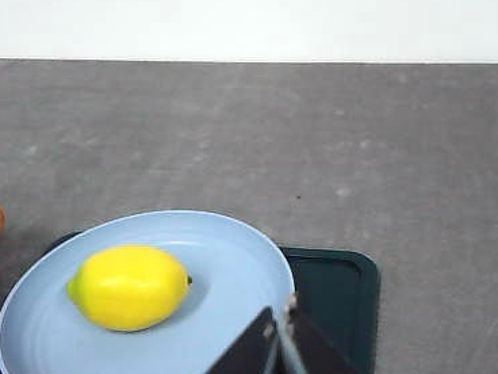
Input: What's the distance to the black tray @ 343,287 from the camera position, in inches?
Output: Maybe 17.8 in.
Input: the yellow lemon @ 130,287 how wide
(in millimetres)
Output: Looks like 55 mm.
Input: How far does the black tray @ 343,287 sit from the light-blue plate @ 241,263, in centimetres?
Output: It comes to 7.9 cm.
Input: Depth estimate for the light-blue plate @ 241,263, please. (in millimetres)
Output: That's 463 mm.
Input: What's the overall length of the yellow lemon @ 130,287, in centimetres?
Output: My estimate is 7.8 cm.
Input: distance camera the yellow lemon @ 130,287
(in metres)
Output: The depth is 0.392 m.
